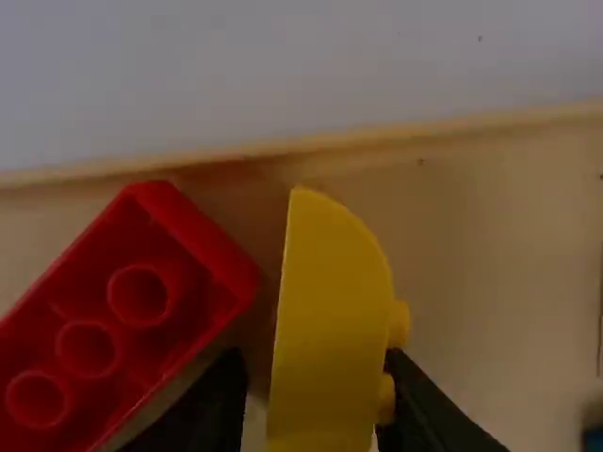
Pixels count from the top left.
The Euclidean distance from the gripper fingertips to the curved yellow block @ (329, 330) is 31 mm.
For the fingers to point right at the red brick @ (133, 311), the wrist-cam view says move up.
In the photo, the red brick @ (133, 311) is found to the left of the gripper.
